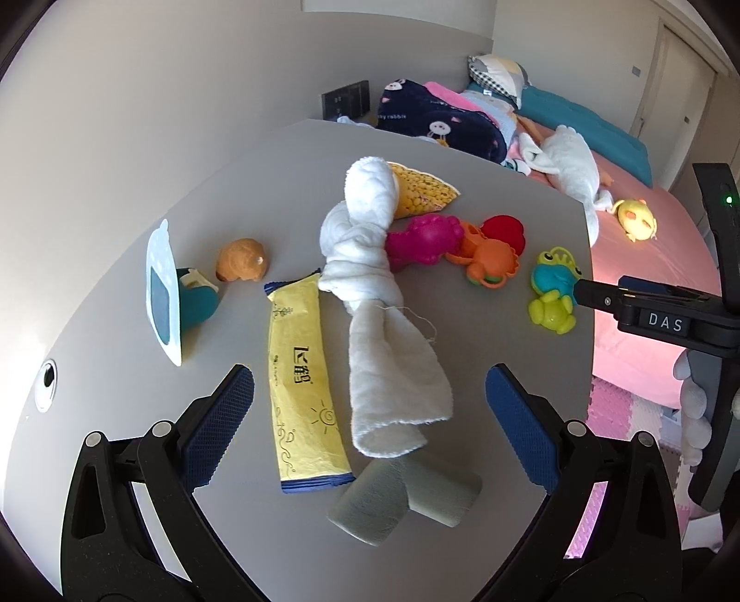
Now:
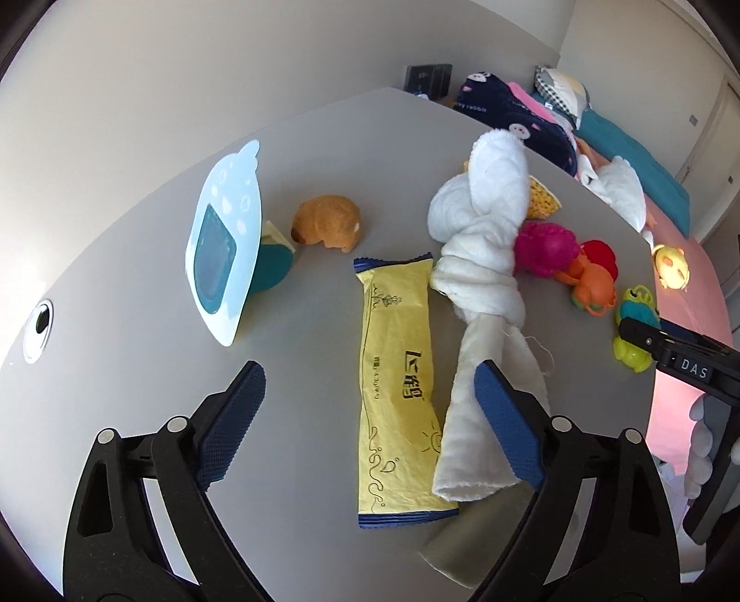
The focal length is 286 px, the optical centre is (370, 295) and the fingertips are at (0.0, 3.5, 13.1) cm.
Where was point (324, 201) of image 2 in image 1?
[233, 245]
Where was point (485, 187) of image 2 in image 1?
[358, 203]
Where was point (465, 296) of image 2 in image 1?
[343, 287]
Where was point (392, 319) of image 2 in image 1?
[286, 325]
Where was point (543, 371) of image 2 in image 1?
[427, 338]
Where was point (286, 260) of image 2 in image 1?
[212, 296]
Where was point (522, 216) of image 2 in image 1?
[388, 219]
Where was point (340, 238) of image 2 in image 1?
[248, 272]
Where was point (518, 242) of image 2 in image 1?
[391, 240]
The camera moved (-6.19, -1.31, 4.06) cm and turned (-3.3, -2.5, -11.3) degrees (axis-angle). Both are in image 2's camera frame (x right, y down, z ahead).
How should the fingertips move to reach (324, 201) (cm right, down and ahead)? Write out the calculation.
In image 1: (233, 245)
Lens distortion: too large to triangulate
Depth by eye ≈ 17.1 cm
Right of the camera ≈ -2.9 cm
Down from the camera ≈ -5.9 cm
From the fingertips = (right, down, depth) - fingertips = (-2.9, -5.9, 17.1) - (0.0, 3.5, 13.1) = (-2.9, -9.4, 4.0) cm
Between the fingers? no
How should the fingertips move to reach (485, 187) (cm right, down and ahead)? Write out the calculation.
In image 1: (358, 203)
Lens distortion: too large to triangulate
Depth by eye ≈ 16.3 cm
Right of the camera ≈ 7.4 cm
Down from the camera ≈ -6.9 cm
From the fingertips = (right, down, depth) - fingertips = (7.4, -6.9, 16.3) - (0.0, 3.5, 13.1) = (7.4, -10.4, 3.2) cm
Between the fingers? no
